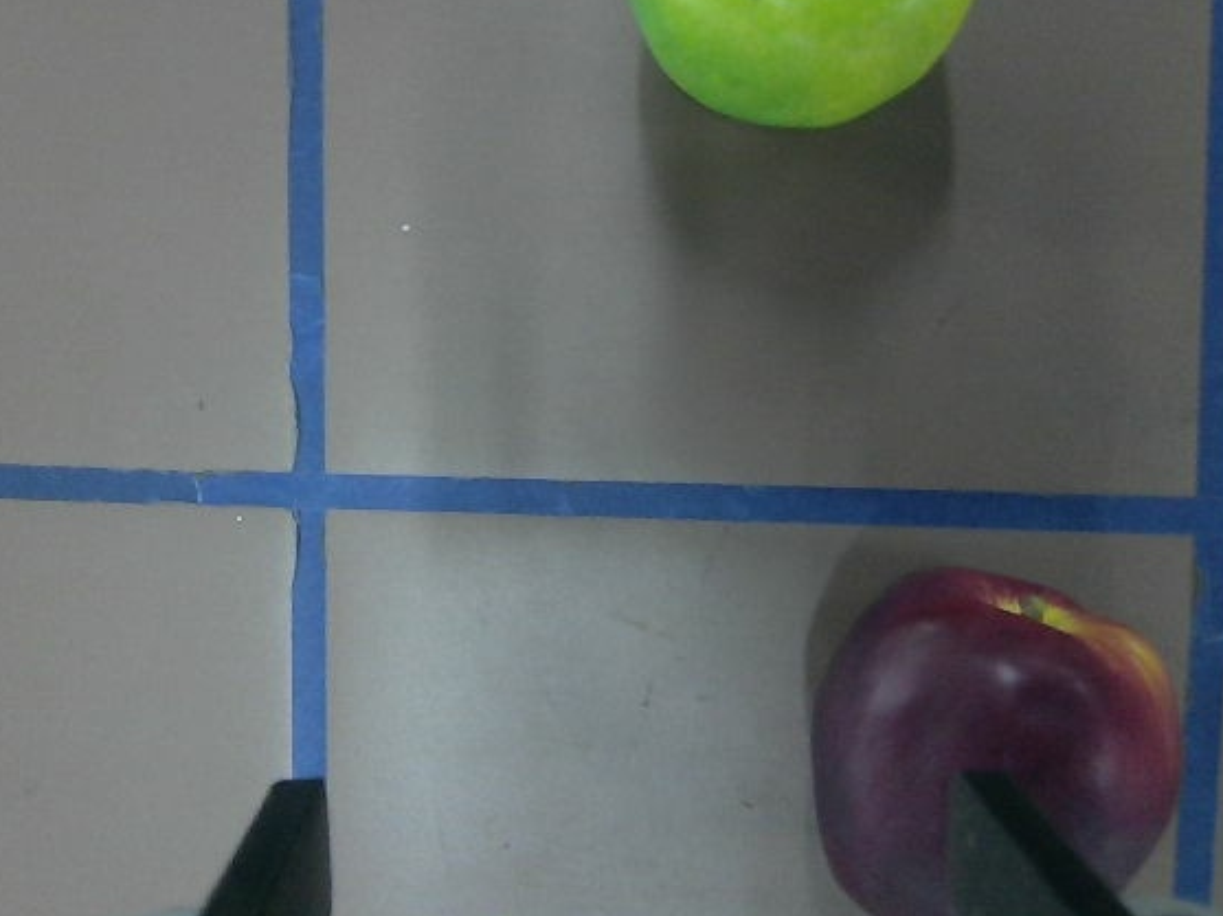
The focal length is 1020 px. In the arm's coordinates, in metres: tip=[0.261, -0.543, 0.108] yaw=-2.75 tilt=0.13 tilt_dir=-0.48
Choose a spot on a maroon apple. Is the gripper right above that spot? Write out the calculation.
Maroon apple: at (973, 668)
Where the gripper would land: (639, 635)
Error right in the image ≈ 0.071 m
Error up in the image ≈ 0.006 m, ignoring height (the point only appears below the landing spot because of the viewpoint)
Image right, in the arm's axes = (cos(yaw), sin(yaw)) = (cos(-2.75), sin(-2.75)) = (-0.924, -0.382)
Image up, in the arm's axes = (-sin(yaw), cos(yaw)) = (0.382, -0.924)
Move = error right × image right + error up × image up = 0.071 × (-0.924, -0.382) + 0.006 × (0.382, -0.924) = (-0.063, -0.033) m
Target = tip + move = (0.261, -0.543) + (-0.063, -0.033) = (0.198, -0.576) m
Distance to move = √((-0.063)² + (-0.033)²) = 0.071 m
Lined up (within 0.02 m)? 0.071 ≥ 0.02, so no
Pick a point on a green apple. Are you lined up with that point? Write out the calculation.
Green apple: at (789, 12)
Where the gripper would land: (639, 635)
Error right in the image ≈ 0.033 m
Error up in the image ≈ 0.140 m
Image right, in the arm's axes = (cos(yaw), sin(yaw)) = (cos(-2.75), sin(-2.75)) = (-0.924, -0.382)
Image up, in the arm's axes = (-sin(yaw), cos(yaw)) = (0.382, -0.924)
Move = error right × image right + error up × image up = 0.033 × (-0.924, -0.382) + 0.140 × (0.382, -0.924) = (0.023, -0.142) m
Target = tip + move = (0.261, -0.543) + (0.023, -0.142) = (0.284, -0.685) m
Distance to move = √(0.023² + (-0.142)²) = 0.144 m
Lined up (within 0.02 m)? 0.144 ≥ 0.02, so no
